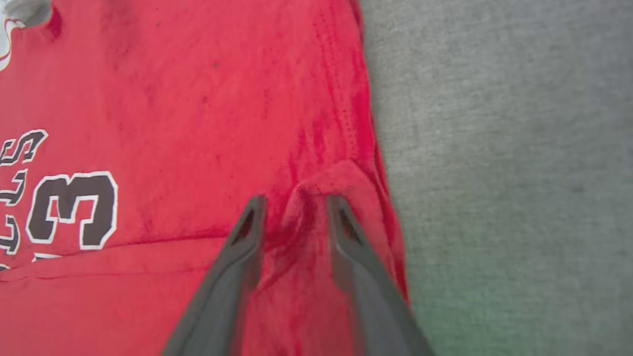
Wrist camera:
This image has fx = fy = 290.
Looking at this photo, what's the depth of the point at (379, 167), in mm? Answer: 108 millimetres, roughly.
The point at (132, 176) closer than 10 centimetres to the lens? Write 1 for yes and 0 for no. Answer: 0
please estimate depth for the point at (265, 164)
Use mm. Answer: Around 119 millimetres.
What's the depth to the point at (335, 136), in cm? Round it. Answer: It's about 11 centimetres away.
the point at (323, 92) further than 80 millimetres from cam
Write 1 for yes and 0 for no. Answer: 1
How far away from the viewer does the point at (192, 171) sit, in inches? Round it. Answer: Estimated at 5 inches.
